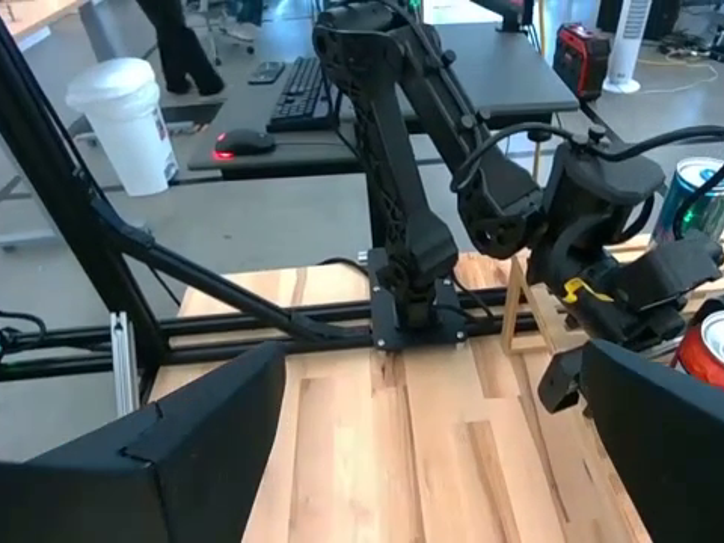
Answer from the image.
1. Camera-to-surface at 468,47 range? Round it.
1.15 m
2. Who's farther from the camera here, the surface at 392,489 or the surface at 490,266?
the surface at 490,266
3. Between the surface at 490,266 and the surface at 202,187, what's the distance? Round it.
2.18 m
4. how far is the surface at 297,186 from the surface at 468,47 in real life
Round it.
1.52 m
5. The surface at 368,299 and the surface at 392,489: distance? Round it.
0.27 m
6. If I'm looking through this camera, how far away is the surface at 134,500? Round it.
0.06 m
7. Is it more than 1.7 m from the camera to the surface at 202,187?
yes
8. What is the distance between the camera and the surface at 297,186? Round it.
2.55 m
